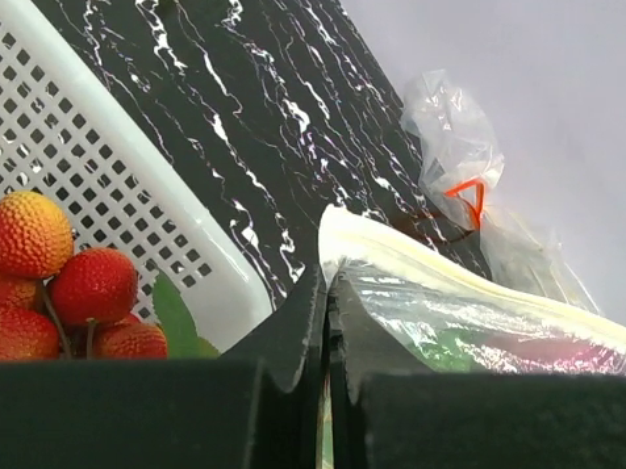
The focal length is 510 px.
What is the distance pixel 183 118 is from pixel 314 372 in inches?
16.06

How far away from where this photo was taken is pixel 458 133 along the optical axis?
0.67 metres

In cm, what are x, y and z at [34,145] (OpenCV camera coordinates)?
(-15.3, -4.9, 28.6)

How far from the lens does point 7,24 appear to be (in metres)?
0.26

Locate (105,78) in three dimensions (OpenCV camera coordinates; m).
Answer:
(-0.167, -0.126, 0.414)

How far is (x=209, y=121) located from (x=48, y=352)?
30.4cm

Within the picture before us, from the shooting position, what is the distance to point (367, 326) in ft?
0.32

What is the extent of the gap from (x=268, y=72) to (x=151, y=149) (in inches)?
12.69

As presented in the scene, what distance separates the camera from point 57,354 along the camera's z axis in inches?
8.65

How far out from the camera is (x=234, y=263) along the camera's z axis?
28.8cm

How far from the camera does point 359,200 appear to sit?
0.59m

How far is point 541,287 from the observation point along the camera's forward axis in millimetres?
644

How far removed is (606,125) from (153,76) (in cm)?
60.0

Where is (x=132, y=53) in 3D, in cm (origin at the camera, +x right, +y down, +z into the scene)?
(-15.6, -15.7, 44.3)

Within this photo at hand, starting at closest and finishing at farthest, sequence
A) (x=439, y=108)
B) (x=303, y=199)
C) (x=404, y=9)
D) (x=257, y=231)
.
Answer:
(x=257, y=231) < (x=303, y=199) < (x=439, y=108) < (x=404, y=9)

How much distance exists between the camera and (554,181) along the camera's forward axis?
29.64 inches

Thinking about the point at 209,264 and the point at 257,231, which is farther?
the point at 257,231

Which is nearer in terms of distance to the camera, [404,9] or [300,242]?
[300,242]

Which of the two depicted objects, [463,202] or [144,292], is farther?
[463,202]

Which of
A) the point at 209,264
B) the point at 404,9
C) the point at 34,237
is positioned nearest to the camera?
the point at 34,237

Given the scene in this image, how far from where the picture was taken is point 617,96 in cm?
67.0

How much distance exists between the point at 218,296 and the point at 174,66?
0.27 m

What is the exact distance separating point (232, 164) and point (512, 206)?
49.4 centimetres
